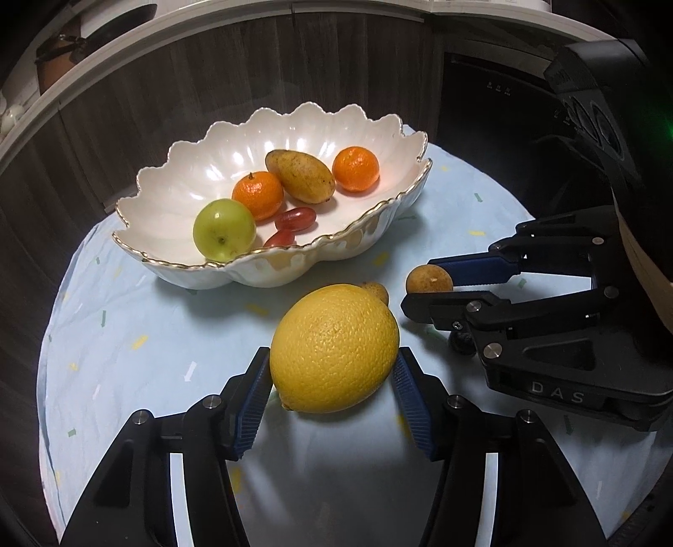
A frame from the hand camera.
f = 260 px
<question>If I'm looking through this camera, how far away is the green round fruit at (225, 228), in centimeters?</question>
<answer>That's 16.1 cm.</answer>
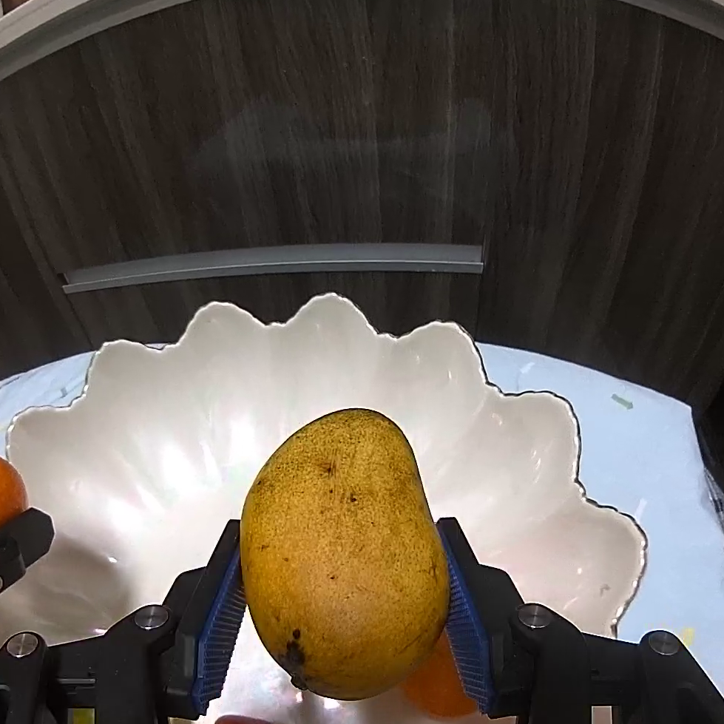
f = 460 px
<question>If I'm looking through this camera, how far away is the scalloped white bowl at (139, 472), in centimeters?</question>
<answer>That's 22.4 cm.</answer>
